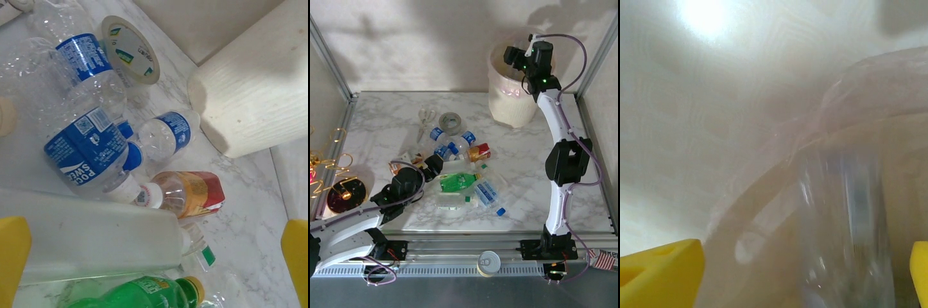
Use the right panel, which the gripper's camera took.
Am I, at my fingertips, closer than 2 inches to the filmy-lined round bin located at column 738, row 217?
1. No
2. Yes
1
